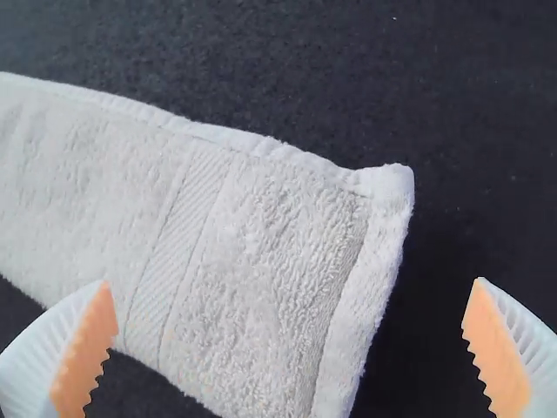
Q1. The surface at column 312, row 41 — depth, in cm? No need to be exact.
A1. 20 cm

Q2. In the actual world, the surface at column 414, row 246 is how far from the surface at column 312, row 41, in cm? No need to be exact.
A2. 10 cm

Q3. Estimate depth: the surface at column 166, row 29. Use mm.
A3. 231 mm

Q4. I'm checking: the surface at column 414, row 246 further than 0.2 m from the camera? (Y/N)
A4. N

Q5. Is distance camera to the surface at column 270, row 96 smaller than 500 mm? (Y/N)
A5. Y

